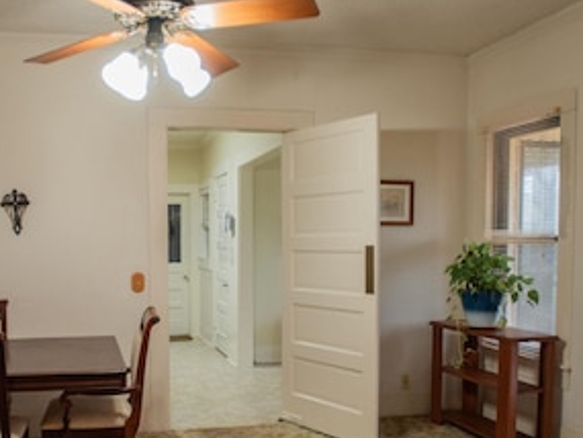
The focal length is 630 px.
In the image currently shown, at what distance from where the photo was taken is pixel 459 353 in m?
4.68

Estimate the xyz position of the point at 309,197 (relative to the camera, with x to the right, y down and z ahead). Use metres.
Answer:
(0.10, -0.13, 4.30)

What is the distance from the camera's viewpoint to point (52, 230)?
12.9 feet

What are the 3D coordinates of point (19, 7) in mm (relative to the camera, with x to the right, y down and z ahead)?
(-1530, -1182, 3468)

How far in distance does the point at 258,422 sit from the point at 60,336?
1539 millimetres

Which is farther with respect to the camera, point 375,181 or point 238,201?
point 238,201

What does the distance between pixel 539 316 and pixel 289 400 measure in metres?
1.71

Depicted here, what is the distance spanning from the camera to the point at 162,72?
13.7 ft

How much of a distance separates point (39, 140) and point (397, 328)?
2.82m

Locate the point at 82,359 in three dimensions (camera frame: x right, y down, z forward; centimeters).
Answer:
(-106, 71, 303)

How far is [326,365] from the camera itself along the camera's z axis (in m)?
4.15

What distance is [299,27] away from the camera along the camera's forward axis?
13.4 feet

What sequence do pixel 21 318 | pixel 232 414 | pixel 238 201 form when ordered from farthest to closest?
pixel 238 201
pixel 232 414
pixel 21 318

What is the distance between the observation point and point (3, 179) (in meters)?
3.85

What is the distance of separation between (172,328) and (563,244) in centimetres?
518

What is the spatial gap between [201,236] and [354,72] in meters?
3.92

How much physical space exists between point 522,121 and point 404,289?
134 cm

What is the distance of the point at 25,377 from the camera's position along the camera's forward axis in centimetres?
266

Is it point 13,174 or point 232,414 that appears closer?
point 13,174

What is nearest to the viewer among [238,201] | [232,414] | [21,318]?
[21,318]

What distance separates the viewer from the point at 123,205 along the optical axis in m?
4.08

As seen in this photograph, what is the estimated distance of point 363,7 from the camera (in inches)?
150

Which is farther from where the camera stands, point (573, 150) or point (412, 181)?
point (412, 181)
